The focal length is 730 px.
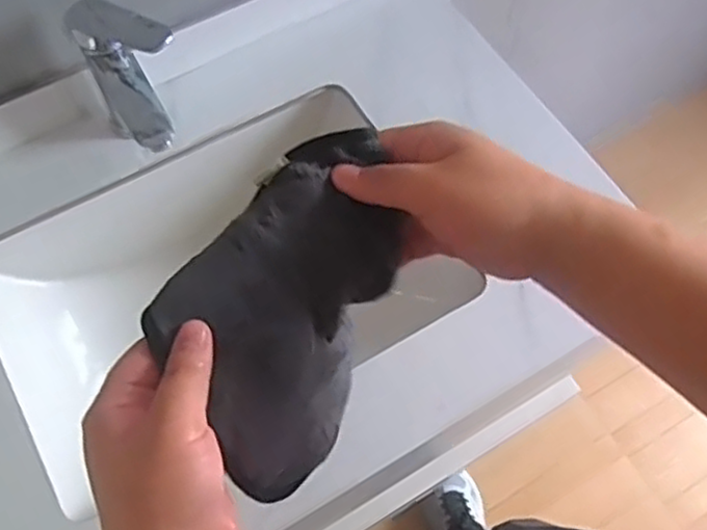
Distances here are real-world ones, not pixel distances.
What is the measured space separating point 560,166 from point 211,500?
56.3cm

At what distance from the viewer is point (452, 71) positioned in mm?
779

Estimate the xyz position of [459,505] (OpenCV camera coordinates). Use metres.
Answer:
(0.184, 0.419, 1.267)

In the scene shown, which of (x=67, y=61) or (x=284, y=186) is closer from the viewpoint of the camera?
(x=284, y=186)

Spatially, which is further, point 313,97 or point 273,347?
point 313,97

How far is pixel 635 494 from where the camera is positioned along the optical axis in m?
1.296

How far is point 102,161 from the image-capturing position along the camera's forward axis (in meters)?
0.776

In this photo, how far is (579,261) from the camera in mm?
364

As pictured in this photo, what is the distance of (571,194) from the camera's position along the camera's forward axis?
35.2cm

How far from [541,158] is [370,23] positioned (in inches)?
9.16

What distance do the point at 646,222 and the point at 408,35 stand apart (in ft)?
1.614

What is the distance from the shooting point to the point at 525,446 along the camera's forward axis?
1.375 metres

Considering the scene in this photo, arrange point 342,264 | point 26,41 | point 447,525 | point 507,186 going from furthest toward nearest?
point 447,525 > point 26,41 > point 342,264 > point 507,186

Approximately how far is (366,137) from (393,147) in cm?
1.6

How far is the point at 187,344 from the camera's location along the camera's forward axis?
35.5 centimetres

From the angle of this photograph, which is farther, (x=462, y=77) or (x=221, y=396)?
(x=462, y=77)

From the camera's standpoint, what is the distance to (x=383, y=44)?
0.783m

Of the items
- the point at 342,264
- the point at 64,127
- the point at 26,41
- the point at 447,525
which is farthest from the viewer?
the point at 447,525

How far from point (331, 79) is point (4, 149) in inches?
13.83

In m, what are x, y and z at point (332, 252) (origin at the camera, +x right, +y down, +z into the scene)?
(-0.011, -0.007, 0.386)

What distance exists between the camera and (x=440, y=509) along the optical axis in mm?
1240

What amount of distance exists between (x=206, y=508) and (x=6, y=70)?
1.780 ft

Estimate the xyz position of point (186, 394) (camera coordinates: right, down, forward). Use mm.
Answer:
(-79, 61, 343)
